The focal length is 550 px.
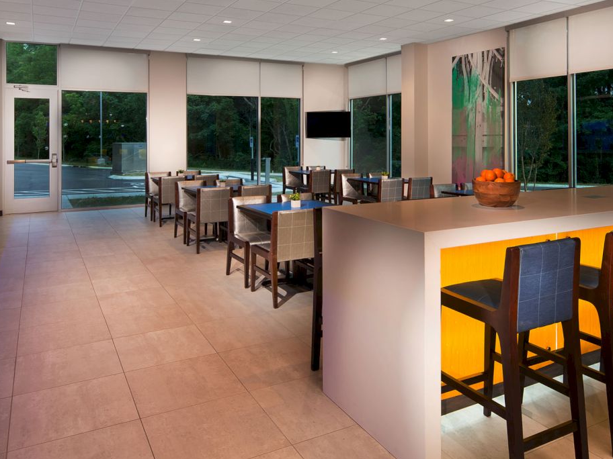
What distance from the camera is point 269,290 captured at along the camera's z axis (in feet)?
18.1

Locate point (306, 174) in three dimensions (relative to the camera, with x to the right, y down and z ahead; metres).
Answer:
(0.01, -1.14, 11.43)

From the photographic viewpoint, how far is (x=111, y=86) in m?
12.3

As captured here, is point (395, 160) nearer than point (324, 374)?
No

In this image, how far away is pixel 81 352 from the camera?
3.92m

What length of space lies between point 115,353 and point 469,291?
2575 millimetres

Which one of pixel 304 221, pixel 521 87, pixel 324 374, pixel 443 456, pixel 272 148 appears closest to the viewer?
pixel 443 456

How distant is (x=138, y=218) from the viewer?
35.8 feet

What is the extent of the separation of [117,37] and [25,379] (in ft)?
29.2

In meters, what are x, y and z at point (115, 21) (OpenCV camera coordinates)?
(-3.21, -3.50, 9.39)

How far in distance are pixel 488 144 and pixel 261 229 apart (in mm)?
5793

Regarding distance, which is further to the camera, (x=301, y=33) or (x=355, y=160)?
(x=355, y=160)

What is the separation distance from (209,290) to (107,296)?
3.15 ft

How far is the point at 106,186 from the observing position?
12611 mm

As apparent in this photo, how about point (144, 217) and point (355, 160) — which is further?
point (355, 160)

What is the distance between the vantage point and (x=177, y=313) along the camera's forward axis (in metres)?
4.78

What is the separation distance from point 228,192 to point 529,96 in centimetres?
559

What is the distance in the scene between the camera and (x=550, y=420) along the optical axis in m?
2.80

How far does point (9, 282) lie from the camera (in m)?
5.91

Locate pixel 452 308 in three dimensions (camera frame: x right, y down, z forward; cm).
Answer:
(68, 37, 249)

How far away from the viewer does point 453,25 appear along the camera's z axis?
30.9 ft

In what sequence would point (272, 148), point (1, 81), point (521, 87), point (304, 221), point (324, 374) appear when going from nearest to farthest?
1. point (324, 374)
2. point (304, 221)
3. point (521, 87)
4. point (1, 81)
5. point (272, 148)

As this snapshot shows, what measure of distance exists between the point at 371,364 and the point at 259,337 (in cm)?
166
